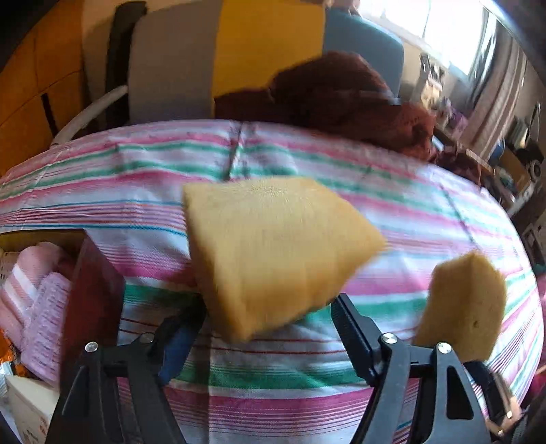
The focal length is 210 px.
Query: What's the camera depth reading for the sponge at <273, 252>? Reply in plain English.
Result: 3 inches.
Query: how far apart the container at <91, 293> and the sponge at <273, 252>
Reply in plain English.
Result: Somewhere around 4 inches.
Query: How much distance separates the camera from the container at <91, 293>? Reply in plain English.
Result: I'd say 3 inches.
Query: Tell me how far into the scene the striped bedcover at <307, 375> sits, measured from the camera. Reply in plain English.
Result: That's 4 inches.
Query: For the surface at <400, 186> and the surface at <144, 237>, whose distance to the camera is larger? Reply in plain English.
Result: Looks like the surface at <400, 186>.
